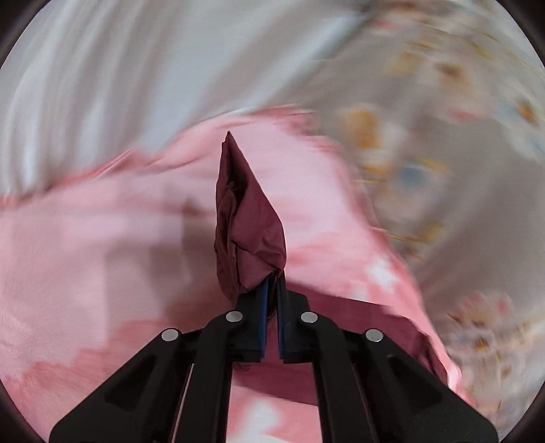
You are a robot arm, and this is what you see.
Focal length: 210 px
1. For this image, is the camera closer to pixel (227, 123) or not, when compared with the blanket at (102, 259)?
no
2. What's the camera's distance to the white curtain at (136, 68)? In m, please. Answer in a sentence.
The white curtain at (136, 68) has a depth from the camera of 0.155 m.
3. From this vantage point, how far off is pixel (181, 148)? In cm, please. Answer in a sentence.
The z-distance from the camera to pixel (181, 148) is 27.8 cm.
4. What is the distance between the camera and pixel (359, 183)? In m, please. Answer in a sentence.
The depth of pixel (359, 183) is 0.461 m.
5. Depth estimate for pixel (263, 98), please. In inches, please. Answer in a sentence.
Pixel (263, 98) appears at a camera distance of 13.5 in.
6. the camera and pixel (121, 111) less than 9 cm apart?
no
